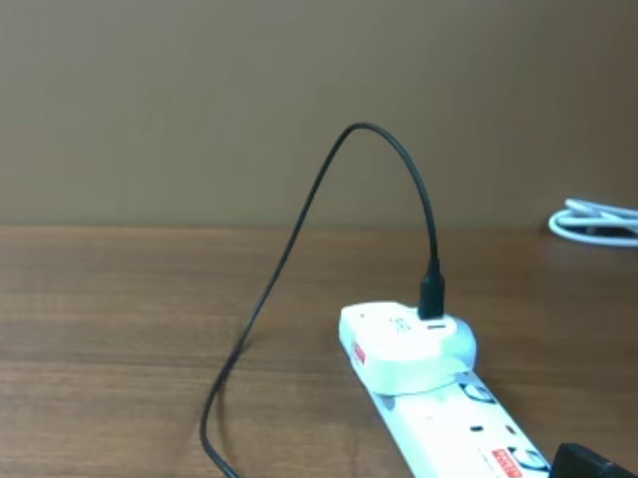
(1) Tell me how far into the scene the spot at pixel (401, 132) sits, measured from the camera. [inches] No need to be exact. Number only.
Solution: 25
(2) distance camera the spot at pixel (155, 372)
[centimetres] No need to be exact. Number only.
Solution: 41
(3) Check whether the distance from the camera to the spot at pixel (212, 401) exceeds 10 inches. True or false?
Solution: True
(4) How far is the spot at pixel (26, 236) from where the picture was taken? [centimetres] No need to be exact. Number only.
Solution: 60
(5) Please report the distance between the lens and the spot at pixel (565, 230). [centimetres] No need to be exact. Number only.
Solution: 67
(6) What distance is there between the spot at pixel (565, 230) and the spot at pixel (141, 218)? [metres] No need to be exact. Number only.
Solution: 0.44
